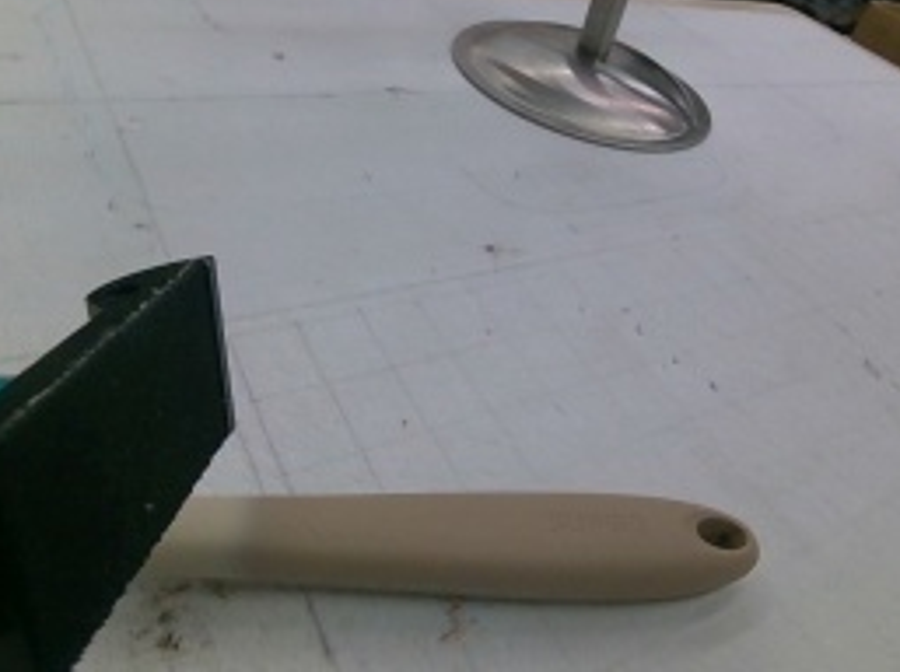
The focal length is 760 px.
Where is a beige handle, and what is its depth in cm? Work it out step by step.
Pixel: (551, 547)
Edges: (451, 495), (451, 593)
Apparent size = 593 - 495 = 98 px
Actual size: about 2.0 cm
Depth = focal length * actual size / apparent size = 760 * 2.0 / 98 = 15.5 cm
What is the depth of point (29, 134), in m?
0.257
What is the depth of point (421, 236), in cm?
27.0
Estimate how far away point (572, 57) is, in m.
0.424
